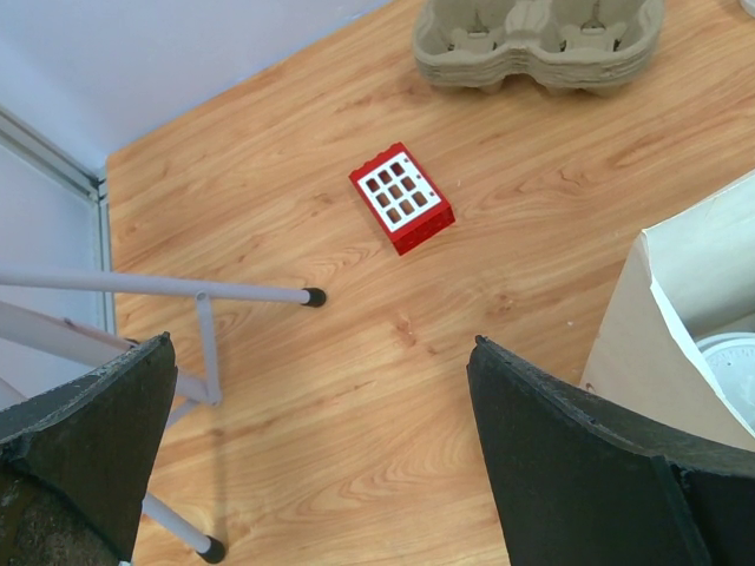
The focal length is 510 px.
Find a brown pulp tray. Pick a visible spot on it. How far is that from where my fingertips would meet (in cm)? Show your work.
Where the fingertips would meet: at (321, 347), depth ≈ 14.9 cm
Brown pulp tray: at (492, 30), depth ≈ 51.7 cm
Ahead = object depth − fingertip depth = 51.7 − 14.9 = 36.8 cm
Right of the fingertips ≈ 17.1 cm
Down from the fingertips ≈ -28.1 cm
Total distance = √(ahead² + right² + down²) = √(36.8² + 17.1² + (-28.1)²) = 49.4 cm
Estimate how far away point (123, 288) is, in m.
0.34
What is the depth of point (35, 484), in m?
0.08
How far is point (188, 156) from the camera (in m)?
0.67
